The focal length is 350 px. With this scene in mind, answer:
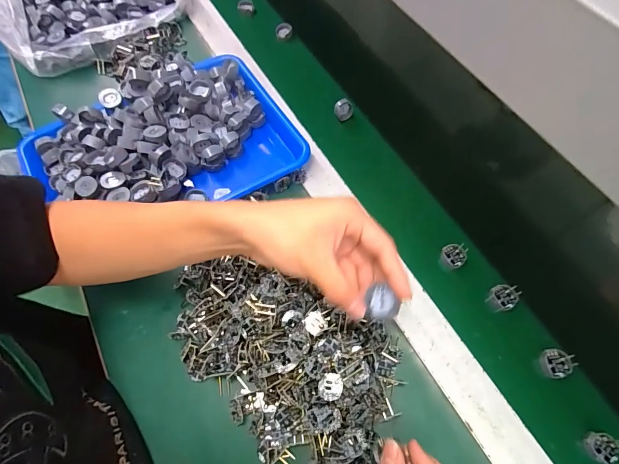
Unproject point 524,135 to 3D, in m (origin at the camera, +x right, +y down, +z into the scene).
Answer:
(0.566, -0.253, 0.898)

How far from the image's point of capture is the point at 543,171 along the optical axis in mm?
901

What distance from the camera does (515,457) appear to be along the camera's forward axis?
312 mm

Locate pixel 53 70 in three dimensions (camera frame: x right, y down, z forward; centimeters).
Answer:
(-40.0, -25.2, 57.5)

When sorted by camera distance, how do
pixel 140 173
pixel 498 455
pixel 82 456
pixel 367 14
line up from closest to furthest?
pixel 82 456 < pixel 498 455 < pixel 140 173 < pixel 367 14

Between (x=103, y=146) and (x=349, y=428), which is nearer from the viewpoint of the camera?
(x=349, y=428)

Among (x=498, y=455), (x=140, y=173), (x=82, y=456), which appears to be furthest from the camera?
(x=140, y=173)

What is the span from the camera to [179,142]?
0.468 meters

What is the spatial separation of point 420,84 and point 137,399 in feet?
3.696

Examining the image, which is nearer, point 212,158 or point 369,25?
point 212,158

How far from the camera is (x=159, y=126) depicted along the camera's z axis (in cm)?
46.4

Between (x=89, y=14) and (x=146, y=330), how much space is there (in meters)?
0.522

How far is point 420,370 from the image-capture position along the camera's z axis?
0.352 m

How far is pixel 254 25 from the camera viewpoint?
0.669 m

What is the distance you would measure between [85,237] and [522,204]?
1.019 m

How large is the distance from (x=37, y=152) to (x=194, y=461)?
1.445 ft

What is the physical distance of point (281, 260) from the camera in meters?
0.266

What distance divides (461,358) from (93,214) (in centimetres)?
39.0

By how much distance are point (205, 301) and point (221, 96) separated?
0.976ft

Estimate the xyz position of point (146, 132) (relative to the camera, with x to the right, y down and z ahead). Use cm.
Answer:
(-20.6, -12.5, 45.7)

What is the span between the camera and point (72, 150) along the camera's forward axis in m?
0.471

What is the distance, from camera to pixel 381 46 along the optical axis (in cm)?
150.7
